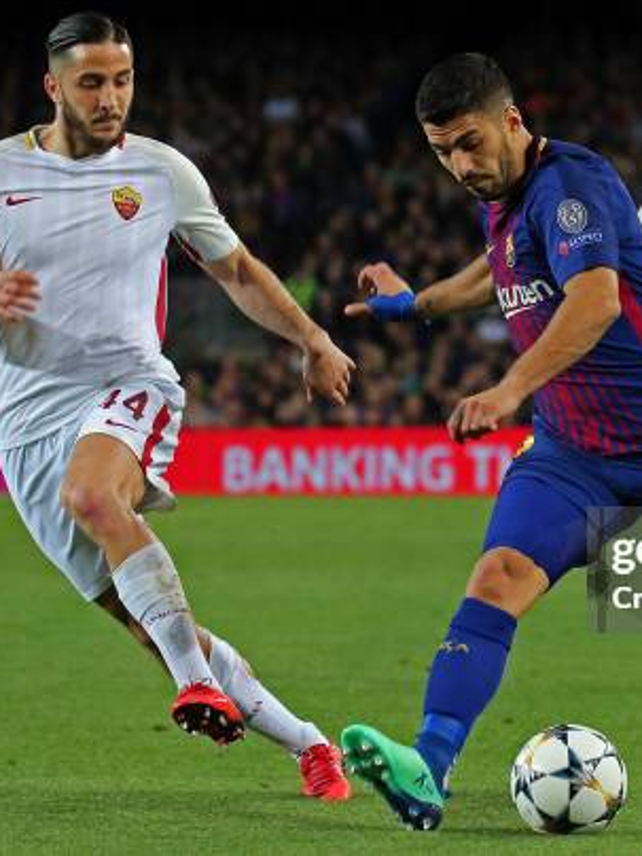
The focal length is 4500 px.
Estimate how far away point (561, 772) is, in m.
11.898
